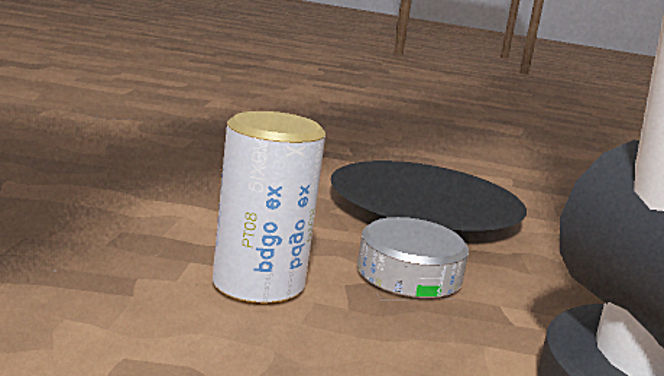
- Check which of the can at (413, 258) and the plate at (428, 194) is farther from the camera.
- the plate
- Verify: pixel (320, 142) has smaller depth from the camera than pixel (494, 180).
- yes
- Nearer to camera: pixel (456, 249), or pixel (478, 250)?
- pixel (456, 249)
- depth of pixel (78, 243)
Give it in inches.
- 20.7 inches
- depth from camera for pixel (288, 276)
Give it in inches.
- 18.3 inches
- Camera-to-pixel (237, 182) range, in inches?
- 17.4 inches
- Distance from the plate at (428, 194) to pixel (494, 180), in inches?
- 5.6 inches
